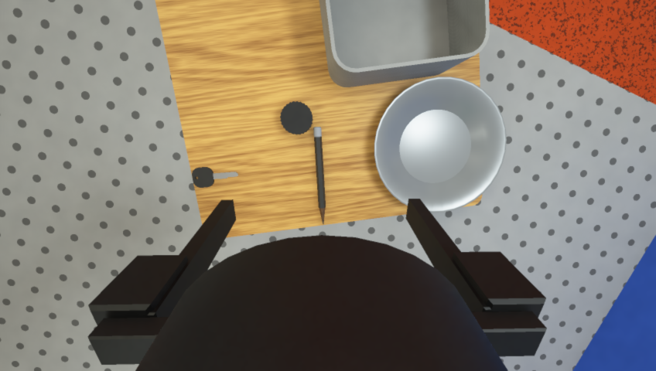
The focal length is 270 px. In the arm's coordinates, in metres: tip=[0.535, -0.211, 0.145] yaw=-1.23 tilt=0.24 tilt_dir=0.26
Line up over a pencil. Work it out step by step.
Pencil: at (319, 171)
Where the gripper would land: (317, 165)
Gap right in the picture ≈ 0.003 m
Gap up in the picture ≈ -0.007 m
Picture right, in the arm's axes = (cos(yaw), sin(yaw)) = (cos(-1.23), sin(-1.23)) = (0.334, -0.942)
Picture up, in the arm's axes = (-sin(yaw), cos(yaw)) = (0.942, 0.334)
Move = gap right * picture right + gap up * picture up = 0.003 * (0.334, -0.942) + (-0.007) * (0.942, 0.334) = (-0.006, -0.005) m
Target = tip + move = (0.535, -0.211) + (-0.006, -0.005) = (0.529, -0.216) m
Distance to move = sqrt((-0.006)^2 + (-0.005)^2) = 0.008 m
Already lined up (within 0.02 m)? 0.008 < 0.02, so yes
